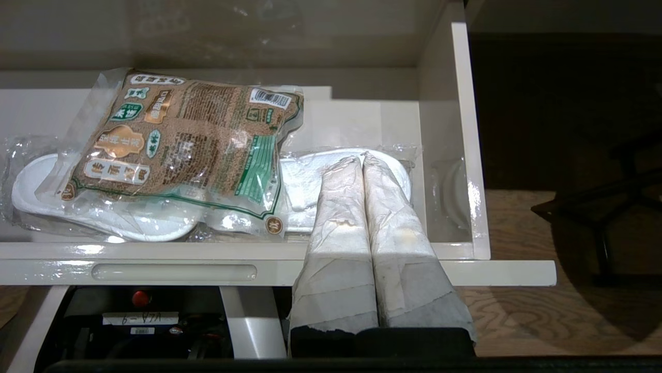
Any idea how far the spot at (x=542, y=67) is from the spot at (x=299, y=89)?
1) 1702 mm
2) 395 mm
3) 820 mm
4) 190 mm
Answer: 3
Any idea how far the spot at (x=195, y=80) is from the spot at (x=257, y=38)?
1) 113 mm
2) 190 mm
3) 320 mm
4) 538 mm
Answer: 1
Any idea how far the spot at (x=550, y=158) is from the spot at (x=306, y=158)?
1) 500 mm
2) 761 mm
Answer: 2
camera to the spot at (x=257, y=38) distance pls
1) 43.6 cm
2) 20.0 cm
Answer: 1
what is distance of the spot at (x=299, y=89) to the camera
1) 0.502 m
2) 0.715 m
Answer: 1
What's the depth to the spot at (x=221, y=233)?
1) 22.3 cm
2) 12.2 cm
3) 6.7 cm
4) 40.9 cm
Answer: 4
